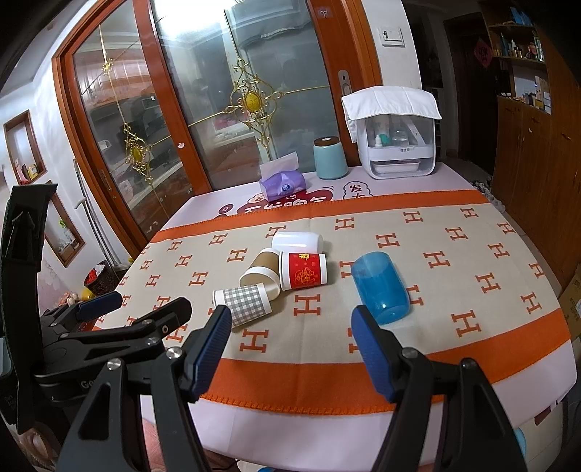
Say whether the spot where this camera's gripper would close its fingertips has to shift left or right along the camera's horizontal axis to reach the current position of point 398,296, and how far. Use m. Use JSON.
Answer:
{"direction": "right", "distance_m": 0.146}

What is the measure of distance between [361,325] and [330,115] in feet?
2.69

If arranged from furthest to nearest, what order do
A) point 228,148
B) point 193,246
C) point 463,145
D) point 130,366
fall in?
1. point 463,145
2. point 228,148
3. point 193,246
4. point 130,366

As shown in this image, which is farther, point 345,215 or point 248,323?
point 345,215

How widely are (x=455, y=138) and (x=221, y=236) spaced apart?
343.6 centimetres

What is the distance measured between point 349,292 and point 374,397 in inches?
7.21

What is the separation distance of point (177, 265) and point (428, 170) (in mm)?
828

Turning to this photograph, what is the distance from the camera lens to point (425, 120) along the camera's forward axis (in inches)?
19.55

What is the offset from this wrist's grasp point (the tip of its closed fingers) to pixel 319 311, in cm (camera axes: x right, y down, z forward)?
(4.5, 6.4, 22.1)

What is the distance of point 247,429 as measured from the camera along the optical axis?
222 millimetres

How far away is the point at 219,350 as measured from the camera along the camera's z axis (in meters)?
0.10

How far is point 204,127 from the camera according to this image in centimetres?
76.5

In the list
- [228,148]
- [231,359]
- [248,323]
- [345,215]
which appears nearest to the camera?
[231,359]

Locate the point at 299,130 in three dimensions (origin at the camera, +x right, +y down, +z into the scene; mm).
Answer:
(31, -458, 765)

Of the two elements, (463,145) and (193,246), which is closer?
(193,246)

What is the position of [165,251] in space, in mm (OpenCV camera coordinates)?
(-403, 4, 628)

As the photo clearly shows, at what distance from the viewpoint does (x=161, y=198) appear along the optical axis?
120.9cm

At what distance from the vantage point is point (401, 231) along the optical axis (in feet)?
1.46

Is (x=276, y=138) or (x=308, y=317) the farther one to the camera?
(x=276, y=138)

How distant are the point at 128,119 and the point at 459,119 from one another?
11.819 feet

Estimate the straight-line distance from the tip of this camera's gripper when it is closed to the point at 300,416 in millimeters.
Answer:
203

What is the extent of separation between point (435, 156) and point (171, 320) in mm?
783

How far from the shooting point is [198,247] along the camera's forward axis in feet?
1.94

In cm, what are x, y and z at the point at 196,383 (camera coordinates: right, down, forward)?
(-3.5, 4.9, 6.6)

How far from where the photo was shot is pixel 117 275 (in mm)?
1235

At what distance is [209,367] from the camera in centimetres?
8.1

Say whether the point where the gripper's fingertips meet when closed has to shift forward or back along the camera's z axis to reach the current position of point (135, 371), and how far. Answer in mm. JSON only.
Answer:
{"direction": "back", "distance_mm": 64}
